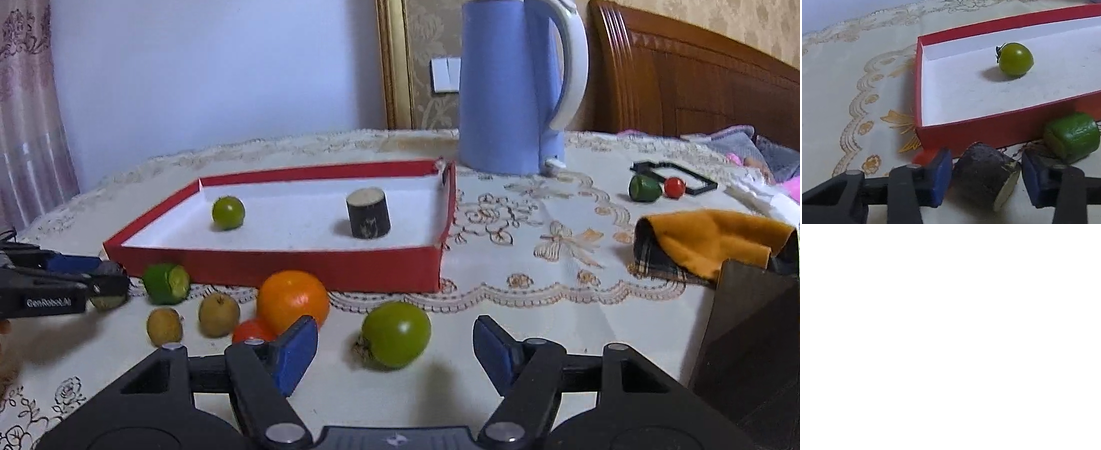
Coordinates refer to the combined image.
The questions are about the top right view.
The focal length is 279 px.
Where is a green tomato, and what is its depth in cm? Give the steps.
Location: (1015, 59)
Endpoints: (997, 62), (1033, 57)
Size in pixels = sqrt((1033 - 997)^2 + (62 - 57)^2) = 36 px
True size: about 3.7 cm
Distance from the camera = focal length * true size / size in pixels = 279 * 3.7 / 36 = 28.7 cm
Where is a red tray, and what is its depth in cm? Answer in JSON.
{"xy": [1069, 108], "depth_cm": 19.5}
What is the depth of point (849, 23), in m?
0.59
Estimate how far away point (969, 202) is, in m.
0.17
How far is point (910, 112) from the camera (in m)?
0.26
